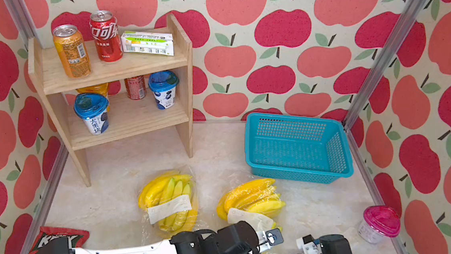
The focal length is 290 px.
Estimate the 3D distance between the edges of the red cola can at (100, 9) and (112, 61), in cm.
12.4
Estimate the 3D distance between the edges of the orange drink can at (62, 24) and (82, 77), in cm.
12.4
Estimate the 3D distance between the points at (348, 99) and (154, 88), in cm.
80.3
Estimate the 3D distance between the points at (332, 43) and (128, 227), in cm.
92.6
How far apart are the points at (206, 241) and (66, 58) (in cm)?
51.9
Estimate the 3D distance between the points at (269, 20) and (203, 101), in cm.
38.9
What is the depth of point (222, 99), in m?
1.186
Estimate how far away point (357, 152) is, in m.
1.193
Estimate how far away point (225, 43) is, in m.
1.009
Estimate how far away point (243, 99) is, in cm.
119.0
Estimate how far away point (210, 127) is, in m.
1.227
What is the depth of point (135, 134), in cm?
92.3
